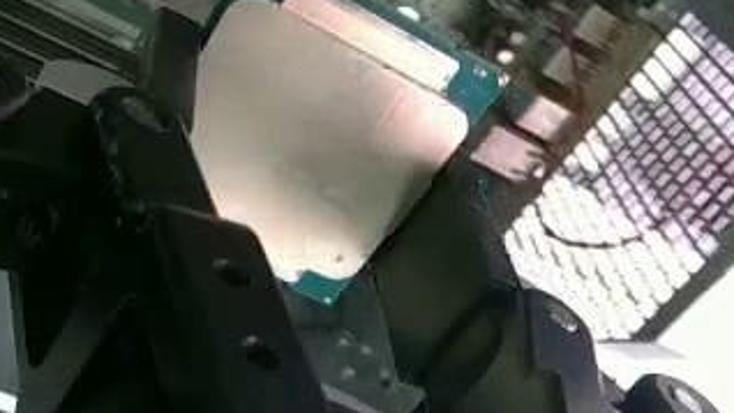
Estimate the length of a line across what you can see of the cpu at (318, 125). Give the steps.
Actual size ≈ 4.2 cm
Endpoints: (203, 47), (418, 194)
Size in pixels = sqrt((418 - 203)^2 + (194 - 47)^2) = 260 px
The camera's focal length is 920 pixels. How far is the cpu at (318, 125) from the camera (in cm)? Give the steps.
Distance from the camera = focal length * actual size / size in pixels = 920 * 4.2 / 260 = 14.9 cm
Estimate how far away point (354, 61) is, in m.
0.135
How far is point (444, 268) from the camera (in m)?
0.137
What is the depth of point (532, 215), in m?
0.340
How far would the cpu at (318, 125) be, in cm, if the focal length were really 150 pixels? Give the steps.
Distance from the camera = focal length * actual size / size in pixels = 150 * 4.2 / 260 = 2.4 cm
